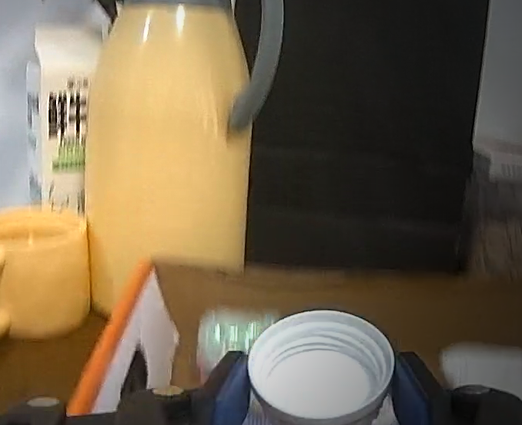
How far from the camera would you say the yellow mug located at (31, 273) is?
412 mm
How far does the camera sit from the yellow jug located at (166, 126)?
421 mm
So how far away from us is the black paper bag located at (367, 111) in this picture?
561 mm
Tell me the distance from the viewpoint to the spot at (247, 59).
554 mm
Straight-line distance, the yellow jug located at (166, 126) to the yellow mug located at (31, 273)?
150 mm
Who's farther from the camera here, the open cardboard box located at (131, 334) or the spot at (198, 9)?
The spot at (198, 9)
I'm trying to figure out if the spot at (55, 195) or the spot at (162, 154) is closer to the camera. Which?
The spot at (162, 154)
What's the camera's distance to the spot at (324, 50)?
552 mm
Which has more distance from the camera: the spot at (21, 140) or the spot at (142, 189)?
The spot at (21, 140)
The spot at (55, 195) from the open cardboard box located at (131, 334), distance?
245 mm
